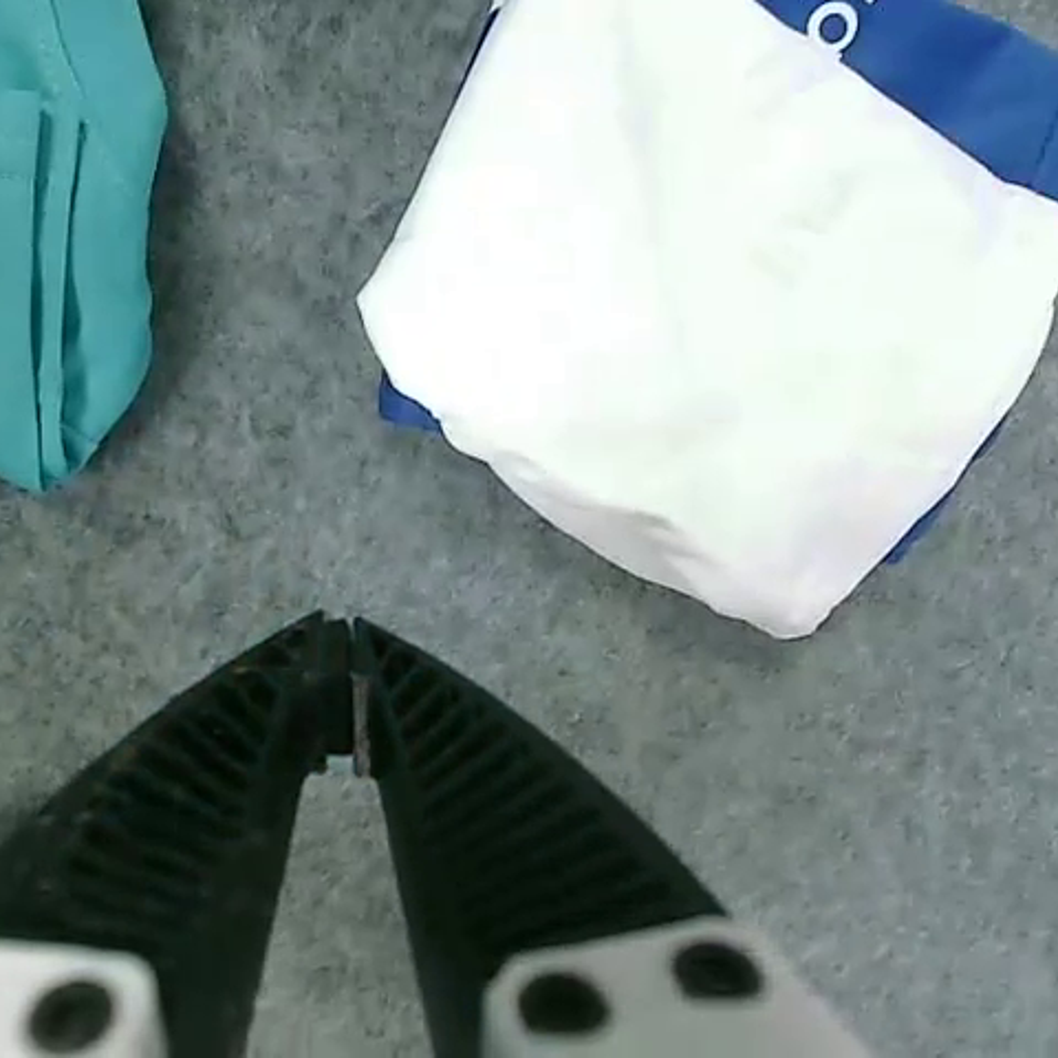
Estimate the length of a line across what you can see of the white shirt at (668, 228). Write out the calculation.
Physical span: about 16.3 cm
Endpoints: (446, 127), (1021, 391)
Apparent span = sqrt((1021 - 446)^2 + (391 - 127)^2) = 633 px
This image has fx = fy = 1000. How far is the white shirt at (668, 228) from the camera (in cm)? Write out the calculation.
Depth = focal length * physical span / apparent span = 1000 * 16.3 / 633 = 25.8 cm
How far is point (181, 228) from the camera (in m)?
0.249
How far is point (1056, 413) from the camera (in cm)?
32.1
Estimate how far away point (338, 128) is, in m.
0.253
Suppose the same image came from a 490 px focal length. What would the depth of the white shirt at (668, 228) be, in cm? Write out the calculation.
Depth = focal length * physical span / apparent span = 490 * 16.3 / 633 = 12.6 cm
